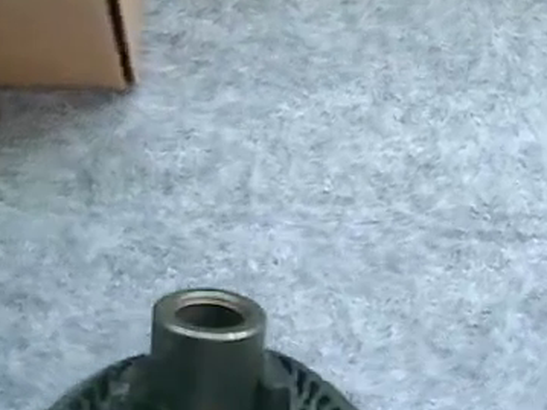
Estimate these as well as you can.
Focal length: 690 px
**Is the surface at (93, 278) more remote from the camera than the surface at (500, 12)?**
no

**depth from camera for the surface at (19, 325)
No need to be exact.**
186 millimetres

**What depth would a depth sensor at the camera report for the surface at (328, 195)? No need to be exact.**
208 millimetres

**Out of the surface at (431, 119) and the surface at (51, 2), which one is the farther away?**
the surface at (431, 119)

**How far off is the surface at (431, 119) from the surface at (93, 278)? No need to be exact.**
114 millimetres

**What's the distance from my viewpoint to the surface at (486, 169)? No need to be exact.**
215 millimetres

